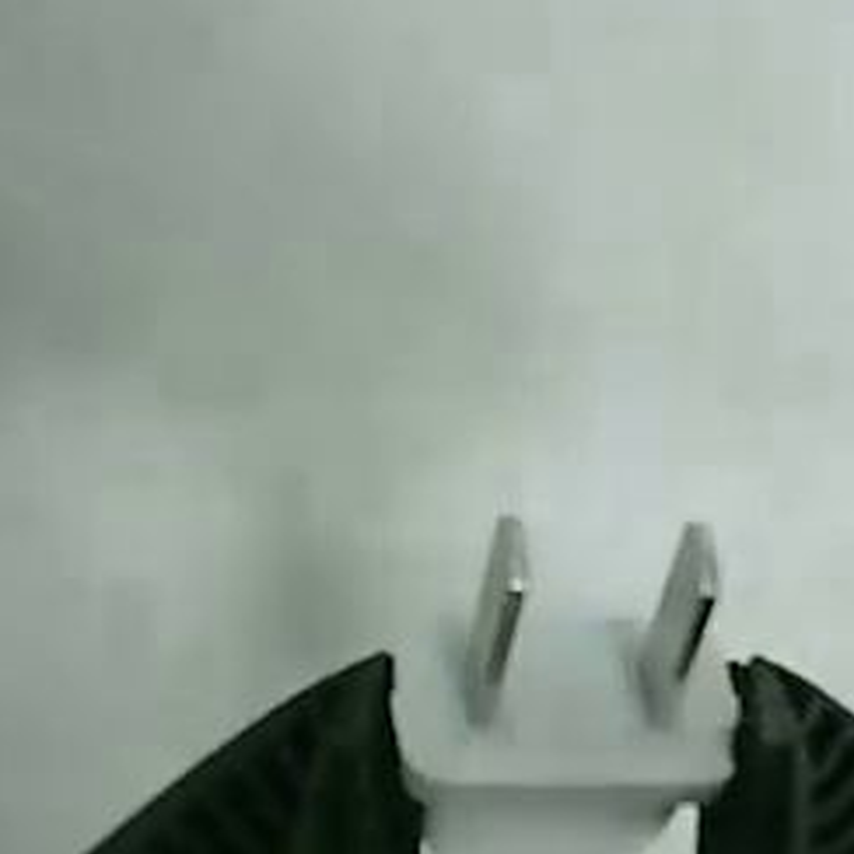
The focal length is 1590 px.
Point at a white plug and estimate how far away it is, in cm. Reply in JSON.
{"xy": [554, 750], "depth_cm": 12.2}
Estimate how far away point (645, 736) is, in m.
0.124
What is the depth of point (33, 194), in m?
0.164
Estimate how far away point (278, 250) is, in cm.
16.3
